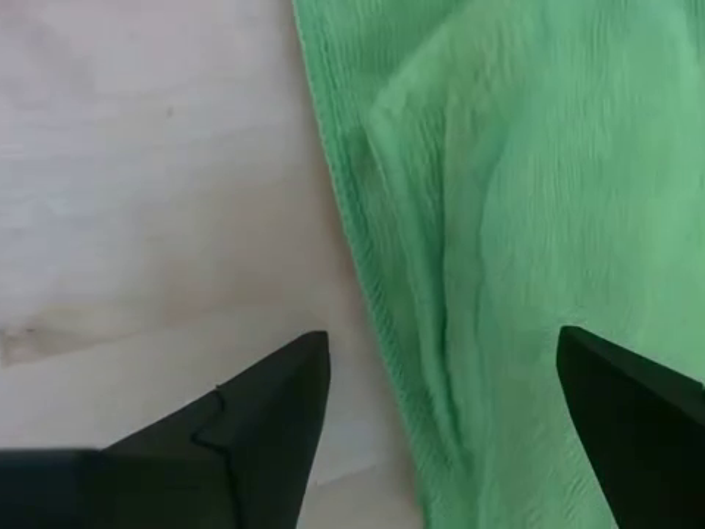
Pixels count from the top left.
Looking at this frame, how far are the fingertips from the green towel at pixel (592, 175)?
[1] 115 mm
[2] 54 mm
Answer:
2
